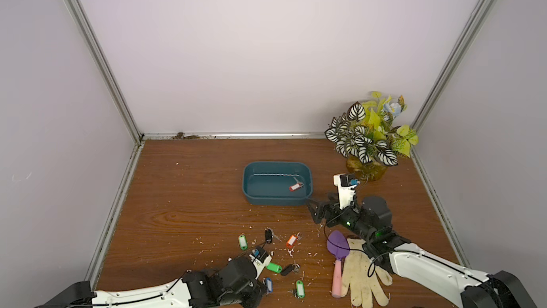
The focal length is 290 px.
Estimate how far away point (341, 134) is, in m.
0.944
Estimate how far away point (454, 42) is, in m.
0.955
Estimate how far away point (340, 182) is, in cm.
76.0
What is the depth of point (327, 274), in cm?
86.6
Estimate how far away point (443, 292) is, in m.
0.513
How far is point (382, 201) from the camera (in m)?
0.674
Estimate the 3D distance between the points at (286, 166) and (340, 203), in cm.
32.5
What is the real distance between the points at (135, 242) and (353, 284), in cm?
69.4
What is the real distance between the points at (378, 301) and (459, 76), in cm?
79.3
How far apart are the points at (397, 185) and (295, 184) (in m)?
0.387
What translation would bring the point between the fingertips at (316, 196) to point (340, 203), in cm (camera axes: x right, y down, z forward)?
4.5, 0.8, -9.3
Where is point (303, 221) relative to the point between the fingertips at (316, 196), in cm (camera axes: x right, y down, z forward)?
-1.6, 10.3, 13.4
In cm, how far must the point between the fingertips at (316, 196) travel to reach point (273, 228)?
20.7
